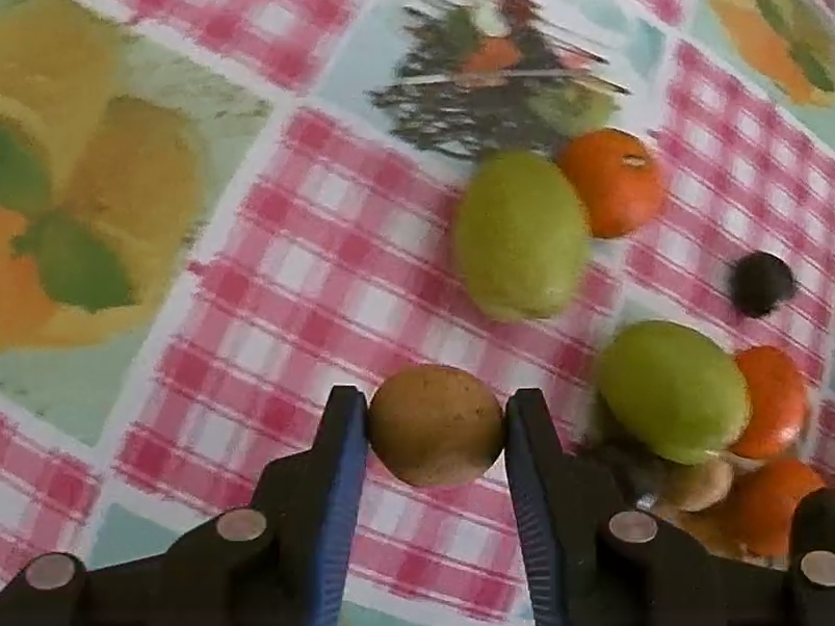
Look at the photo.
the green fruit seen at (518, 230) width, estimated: 3.9cm
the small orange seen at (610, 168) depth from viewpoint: 19.5cm
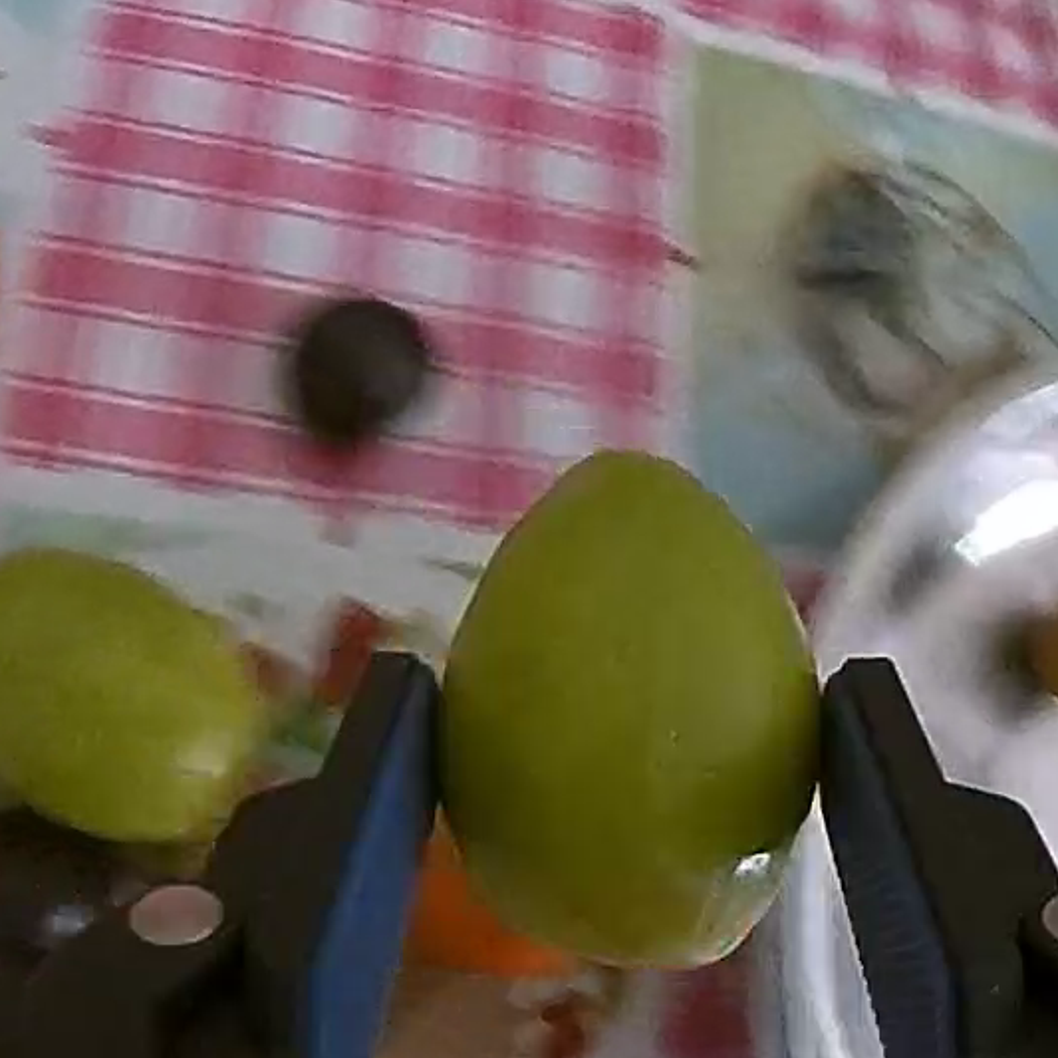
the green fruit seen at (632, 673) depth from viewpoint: 10.2cm
